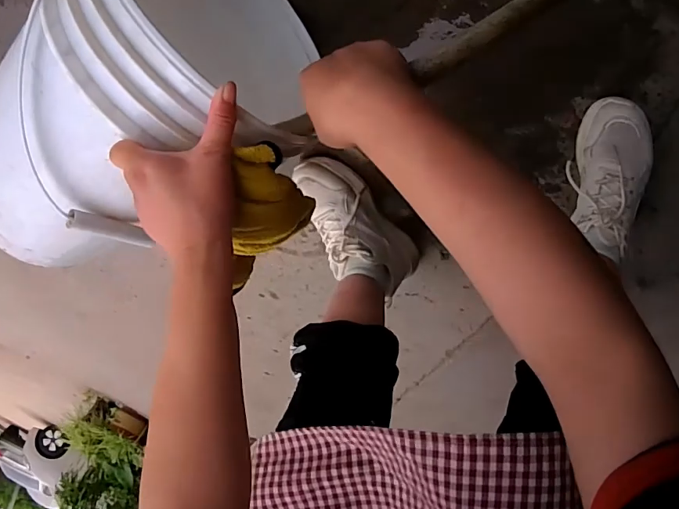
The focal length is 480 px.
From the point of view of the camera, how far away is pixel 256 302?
3.535 ft

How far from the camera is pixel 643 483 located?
6.69 inches

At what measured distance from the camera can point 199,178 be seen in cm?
30.6

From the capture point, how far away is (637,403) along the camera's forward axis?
0.618ft

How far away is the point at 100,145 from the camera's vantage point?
1.242ft

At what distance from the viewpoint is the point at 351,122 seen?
26.6 cm

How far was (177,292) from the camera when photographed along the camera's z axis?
29.3cm

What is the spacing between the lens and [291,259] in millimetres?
926
